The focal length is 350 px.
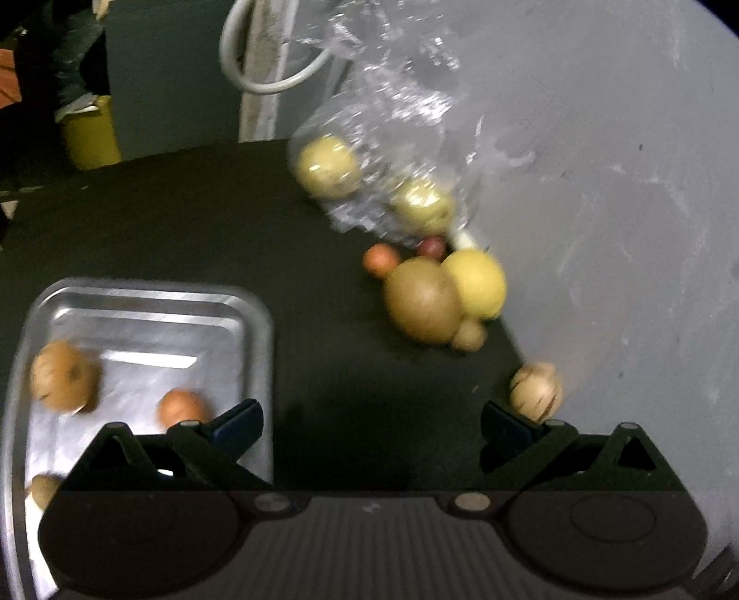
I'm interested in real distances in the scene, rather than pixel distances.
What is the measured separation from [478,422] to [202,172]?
343 mm

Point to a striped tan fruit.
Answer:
(63, 380)

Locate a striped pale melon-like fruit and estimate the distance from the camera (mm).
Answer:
(536,392), 240 mm

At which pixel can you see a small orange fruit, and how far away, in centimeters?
[380, 259], 26.9 centimeters

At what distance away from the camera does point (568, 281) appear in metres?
0.238

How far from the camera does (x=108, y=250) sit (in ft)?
0.728

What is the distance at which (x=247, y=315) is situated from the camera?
22.4 cm

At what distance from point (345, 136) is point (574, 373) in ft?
0.911

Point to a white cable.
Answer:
[265,88]

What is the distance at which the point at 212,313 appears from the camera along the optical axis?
0.224 metres

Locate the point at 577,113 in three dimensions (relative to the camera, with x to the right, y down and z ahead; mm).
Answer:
(150, -152, 185)

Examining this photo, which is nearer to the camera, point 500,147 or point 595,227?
point 595,227

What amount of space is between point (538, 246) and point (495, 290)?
5.5 centimetres

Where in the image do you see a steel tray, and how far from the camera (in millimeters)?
[259, 323], 221 millimeters

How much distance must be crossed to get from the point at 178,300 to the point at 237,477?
7.24 inches

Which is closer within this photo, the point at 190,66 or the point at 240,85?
the point at 240,85

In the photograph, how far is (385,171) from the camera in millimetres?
272

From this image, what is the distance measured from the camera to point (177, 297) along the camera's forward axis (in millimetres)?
213

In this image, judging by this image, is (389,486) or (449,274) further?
(449,274)

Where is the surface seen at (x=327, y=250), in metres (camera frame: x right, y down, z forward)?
(-0.039, -0.059, 0.287)

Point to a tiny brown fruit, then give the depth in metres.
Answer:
(469, 335), 0.264 metres

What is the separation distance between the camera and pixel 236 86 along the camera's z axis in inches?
14.38

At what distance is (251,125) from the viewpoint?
0.562 metres
